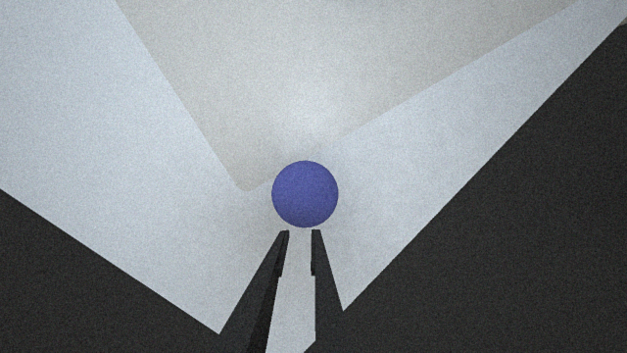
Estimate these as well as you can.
### Depth to the spot at [111, 325], please. [millimetres]
about 1101mm

### Estimate the real-world distance between the spot at [66, 92] and the ball at [305, 194]. [millimetres]
about 269mm

### Distance of the ball at [305, 194] from camera < 240mm? Return a boolean.
true

### Range to the spot at [80, 225] (millimetres)?
about 254mm

### depth from camera for the spot at [417, 228]
[millimetres]
about 276mm

### What's the as-the-crow-flies distance from the spot at [532, 345] to the spot at [111, 325] (millimetres)?
about 2218mm

### How far is it from the spot at [417, 228] over to the spot at [370, 300] (millimetres)?
about 1059mm

